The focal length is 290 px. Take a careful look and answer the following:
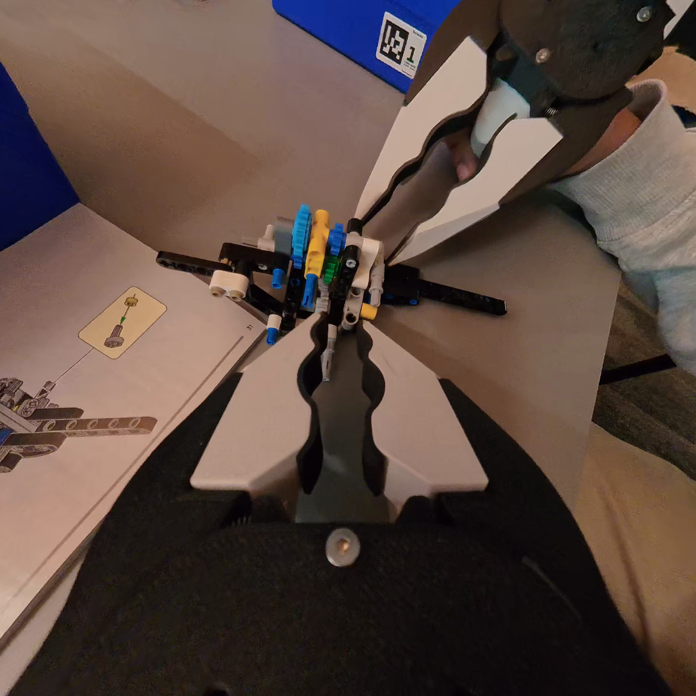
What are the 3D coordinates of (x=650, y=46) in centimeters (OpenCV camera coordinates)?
(13.6, -13.6, 13.2)

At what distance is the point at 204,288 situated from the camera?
6.47 inches

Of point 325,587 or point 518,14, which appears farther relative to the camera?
point 518,14

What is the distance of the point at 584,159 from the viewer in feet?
0.679

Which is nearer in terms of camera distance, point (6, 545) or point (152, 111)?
point (6, 545)

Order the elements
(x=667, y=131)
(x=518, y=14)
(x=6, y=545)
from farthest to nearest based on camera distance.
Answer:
1. (x=667, y=131)
2. (x=518, y=14)
3. (x=6, y=545)

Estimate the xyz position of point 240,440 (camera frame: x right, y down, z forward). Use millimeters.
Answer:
(-27, 23, 73)

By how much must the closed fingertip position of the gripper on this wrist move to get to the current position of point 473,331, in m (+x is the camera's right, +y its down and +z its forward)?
(0.086, 0.003, 0.047)

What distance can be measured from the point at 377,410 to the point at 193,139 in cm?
23.4

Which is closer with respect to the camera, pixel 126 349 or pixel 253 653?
pixel 253 653

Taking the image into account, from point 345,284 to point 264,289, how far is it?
60mm

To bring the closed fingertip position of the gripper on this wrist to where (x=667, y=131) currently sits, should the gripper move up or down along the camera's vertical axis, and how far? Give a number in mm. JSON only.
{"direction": "up", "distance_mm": 129}

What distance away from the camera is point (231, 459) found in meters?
0.069

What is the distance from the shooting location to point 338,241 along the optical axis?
12.9 centimetres

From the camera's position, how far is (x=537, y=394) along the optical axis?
0.633ft

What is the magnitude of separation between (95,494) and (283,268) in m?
0.125

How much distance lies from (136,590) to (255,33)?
1.277 feet

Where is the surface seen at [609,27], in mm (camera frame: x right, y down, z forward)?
(118, -145, 132)

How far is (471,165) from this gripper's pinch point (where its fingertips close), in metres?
0.150

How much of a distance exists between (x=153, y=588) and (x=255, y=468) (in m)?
0.025

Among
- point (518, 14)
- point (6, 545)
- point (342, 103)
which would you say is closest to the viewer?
point (6, 545)

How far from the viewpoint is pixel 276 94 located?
240 mm

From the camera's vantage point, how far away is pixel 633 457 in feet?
1.027

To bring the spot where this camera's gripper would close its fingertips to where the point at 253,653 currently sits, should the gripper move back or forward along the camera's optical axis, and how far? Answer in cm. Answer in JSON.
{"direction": "back", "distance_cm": 11.3}

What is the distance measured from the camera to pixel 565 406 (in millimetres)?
194

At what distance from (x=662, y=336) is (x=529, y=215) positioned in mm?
163

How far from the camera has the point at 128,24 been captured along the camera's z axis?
9.04 inches
